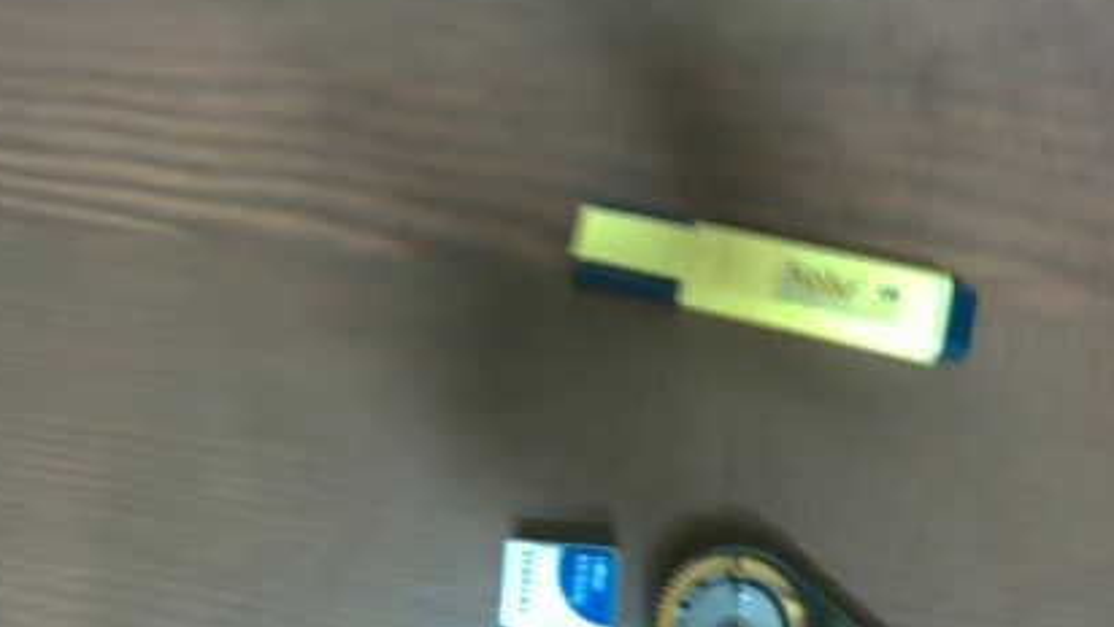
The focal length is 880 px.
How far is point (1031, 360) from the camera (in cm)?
25.5
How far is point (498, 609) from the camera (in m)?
0.255
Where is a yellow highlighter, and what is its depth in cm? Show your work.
Pixel: (890, 309)
Opposite edges: (574, 234), (971, 326)
Size in the image = sqrt((971 - 574)^2 + (326 - 234)^2) = 408 px
Actual size ≈ 11.6 cm
Depth = focal length * actual size / size in the image = 880 * 11.6 / 408 = 25.0 cm
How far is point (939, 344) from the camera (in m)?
0.248
